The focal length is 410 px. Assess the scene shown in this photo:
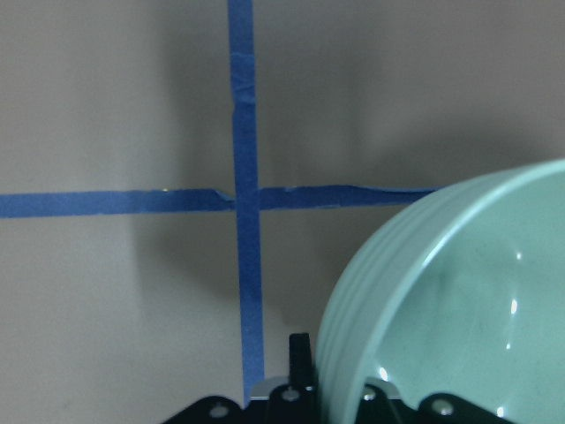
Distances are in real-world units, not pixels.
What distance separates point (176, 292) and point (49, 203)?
0.208 ft

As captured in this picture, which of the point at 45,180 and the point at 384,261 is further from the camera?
the point at 45,180

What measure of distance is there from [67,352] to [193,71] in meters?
0.132

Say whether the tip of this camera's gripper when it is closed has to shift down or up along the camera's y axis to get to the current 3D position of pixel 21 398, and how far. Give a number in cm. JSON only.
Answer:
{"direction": "down", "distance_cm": 2.4}

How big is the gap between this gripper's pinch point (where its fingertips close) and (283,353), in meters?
0.031

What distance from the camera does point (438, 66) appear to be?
0.178 metres

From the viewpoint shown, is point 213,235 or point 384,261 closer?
point 384,261

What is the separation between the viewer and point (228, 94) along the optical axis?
170 mm

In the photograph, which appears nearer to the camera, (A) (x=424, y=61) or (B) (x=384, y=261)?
(B) (x=384, y=261)

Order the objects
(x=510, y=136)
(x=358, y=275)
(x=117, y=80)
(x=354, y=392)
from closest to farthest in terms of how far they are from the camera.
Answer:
(x=354, y=392) < (x=358, y=275) < (x=117, y=80) < (x=510, y=136)

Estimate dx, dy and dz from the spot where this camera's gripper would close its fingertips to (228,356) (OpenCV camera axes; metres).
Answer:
(-0.038, 0.007, 0.025)

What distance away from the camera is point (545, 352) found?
16.9cm

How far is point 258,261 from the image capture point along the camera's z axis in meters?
0.180

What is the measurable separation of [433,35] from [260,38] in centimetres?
7.4

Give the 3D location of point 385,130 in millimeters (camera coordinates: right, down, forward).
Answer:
(44, -37, 179)

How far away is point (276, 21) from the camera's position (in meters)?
0.168

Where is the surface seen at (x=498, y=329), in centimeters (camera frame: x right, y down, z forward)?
(9.0, 4.9, 17.2)

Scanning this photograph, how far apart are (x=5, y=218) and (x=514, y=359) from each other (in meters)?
0.219

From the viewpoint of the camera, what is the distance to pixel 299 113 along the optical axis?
17.4 centimetres

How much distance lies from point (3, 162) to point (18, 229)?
0.028 meters

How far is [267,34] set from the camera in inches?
6.61

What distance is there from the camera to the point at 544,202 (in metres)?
0.150

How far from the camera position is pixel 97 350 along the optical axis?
18.0cm

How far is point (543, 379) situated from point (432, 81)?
0.440 ft

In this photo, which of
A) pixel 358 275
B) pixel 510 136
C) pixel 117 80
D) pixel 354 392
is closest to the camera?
pixel 354 392

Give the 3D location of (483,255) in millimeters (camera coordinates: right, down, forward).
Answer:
(80, 17, 165)

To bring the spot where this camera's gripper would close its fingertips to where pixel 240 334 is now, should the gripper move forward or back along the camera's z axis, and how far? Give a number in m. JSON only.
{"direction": "forward", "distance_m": 0.024}
